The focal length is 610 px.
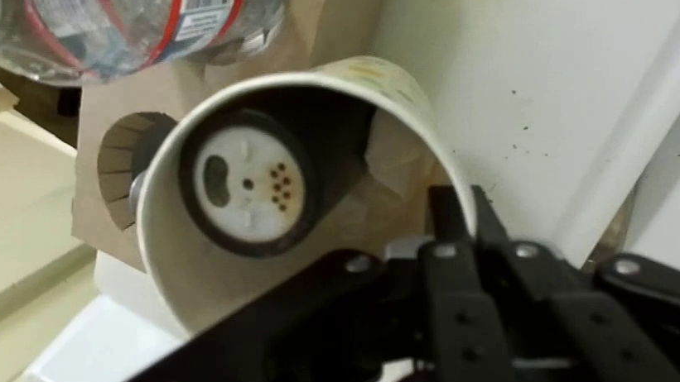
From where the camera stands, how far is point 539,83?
0.948 feet

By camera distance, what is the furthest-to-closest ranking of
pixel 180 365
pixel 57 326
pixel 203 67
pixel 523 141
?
pixel 57 326 → pixel 523 141 → pixel 203 67 → pixel 180 365

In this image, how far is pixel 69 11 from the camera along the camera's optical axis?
17.1 cm

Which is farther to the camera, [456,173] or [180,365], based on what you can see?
[456,173]

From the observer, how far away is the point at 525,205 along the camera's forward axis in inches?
12.28

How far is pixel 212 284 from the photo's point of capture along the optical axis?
18.1 centimetres

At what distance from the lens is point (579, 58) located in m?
0.279

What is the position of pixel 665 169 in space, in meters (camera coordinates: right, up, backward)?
(0.169, 0.012, -0.315)

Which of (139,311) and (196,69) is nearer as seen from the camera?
(196,69)

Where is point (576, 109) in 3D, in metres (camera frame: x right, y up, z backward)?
(0.113, 0.039, -0.287)

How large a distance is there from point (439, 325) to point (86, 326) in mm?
425

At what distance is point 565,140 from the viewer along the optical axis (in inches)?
11.59

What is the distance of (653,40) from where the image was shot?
26.6 centimetres

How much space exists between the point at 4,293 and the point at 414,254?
531 mm

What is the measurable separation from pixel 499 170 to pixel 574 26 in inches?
3.07

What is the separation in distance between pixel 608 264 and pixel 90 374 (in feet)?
1.328

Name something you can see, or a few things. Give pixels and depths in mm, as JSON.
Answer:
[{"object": "shaker-topped jar", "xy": [249, 183], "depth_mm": 161}]

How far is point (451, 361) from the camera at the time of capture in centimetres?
8.8
